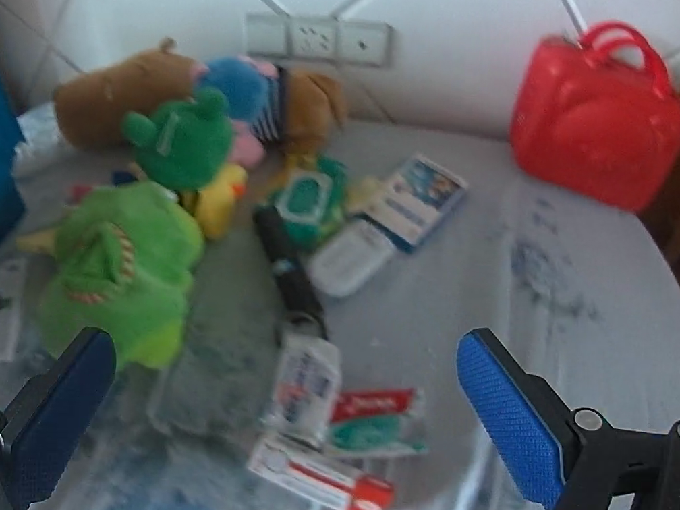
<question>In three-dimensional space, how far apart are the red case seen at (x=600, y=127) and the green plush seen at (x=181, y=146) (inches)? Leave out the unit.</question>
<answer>22.8</answer>
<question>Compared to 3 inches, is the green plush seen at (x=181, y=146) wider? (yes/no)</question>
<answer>Yes.</answer>
